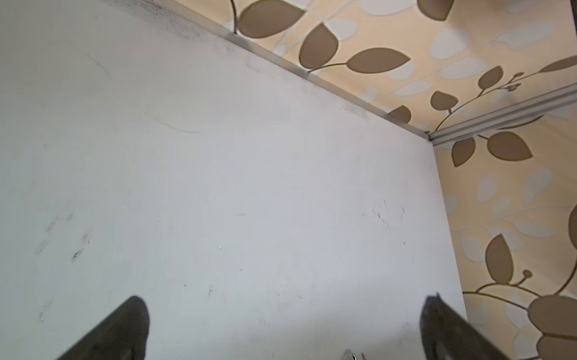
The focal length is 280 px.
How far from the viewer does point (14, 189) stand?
218 mm

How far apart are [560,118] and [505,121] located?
0.333 ft

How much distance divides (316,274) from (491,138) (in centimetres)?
65.7

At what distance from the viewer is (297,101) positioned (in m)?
0.455

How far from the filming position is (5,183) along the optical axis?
215mm

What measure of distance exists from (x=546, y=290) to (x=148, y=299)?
2.669ft

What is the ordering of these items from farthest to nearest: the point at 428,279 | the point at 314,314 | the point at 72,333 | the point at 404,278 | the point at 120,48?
the point at 428,279 > the point at 404,278 > the point at 314,314 > the point at 120,48 > the point at 72,333

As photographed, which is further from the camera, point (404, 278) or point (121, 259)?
point (404, 278)

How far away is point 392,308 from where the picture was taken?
1.654ft

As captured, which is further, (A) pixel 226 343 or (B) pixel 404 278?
(B) pixel 404 278

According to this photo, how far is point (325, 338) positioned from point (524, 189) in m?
0.632

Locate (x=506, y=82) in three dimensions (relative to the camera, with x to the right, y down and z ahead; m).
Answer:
(0.475, -0.200, 0.587)

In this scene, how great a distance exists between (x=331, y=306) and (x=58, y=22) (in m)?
0.452

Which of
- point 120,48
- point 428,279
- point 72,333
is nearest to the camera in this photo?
point 72,333

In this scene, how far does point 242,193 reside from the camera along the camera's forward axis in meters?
0.352

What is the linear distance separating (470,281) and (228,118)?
2.493 ft

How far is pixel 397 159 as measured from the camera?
634 millimetres

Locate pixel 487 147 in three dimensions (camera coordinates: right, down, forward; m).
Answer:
(0.544, -0.086, 0.752)

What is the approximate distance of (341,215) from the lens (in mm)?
469

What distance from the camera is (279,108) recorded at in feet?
1.394

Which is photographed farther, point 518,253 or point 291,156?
point 518,253

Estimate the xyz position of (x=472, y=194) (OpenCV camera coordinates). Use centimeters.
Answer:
(50.8, 3.4, 76.7)

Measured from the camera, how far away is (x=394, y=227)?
56.6 centimetres
